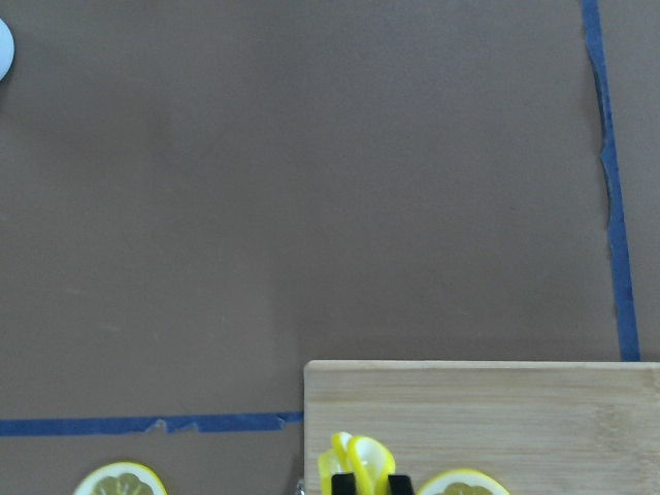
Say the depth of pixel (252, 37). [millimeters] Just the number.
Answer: 305
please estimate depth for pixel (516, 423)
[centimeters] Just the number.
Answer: 24.7
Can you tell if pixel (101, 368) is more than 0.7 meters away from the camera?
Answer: nope
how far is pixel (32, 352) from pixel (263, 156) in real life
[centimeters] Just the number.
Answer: 18.8
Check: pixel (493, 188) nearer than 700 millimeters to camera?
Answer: yep
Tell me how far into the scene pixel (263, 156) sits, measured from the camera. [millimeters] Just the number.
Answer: 296
